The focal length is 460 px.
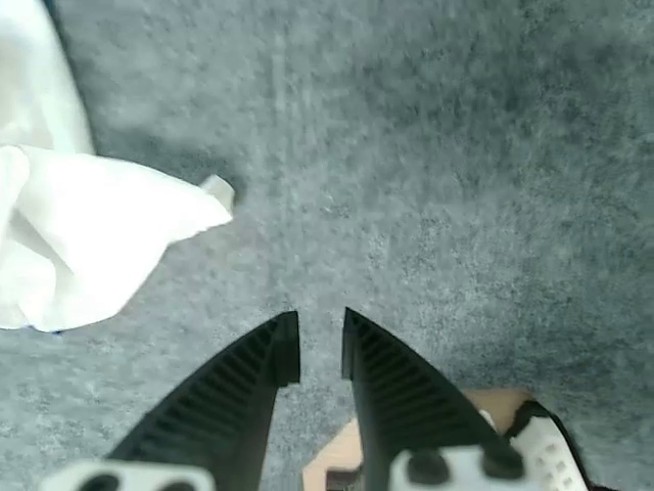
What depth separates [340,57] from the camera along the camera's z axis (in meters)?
0.19

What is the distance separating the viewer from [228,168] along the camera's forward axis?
206mm

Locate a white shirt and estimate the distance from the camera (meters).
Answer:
[72, 235], 0.200 meters

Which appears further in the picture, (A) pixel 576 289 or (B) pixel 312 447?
(B) pixel 312 447

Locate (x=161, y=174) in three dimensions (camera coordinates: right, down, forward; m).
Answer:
(-0.067, -0.030, 0.191)

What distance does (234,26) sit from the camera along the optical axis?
19.1cm

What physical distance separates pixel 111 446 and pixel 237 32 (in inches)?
8.75

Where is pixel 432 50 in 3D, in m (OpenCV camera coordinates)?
(0.044, -0.080, 0.190)

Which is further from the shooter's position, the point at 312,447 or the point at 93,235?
the point at 312,447

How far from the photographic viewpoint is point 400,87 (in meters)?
0.19

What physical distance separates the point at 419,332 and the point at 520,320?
4.7 cm

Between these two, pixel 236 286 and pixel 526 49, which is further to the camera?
pixel 236 286

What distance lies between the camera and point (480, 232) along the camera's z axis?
20.8 centimetres

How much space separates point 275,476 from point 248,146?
175 millimetres

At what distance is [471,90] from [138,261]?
15.9 centimetres

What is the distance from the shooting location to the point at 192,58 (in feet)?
0.64

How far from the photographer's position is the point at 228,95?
0.20 m

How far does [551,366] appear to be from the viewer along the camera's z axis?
222mm
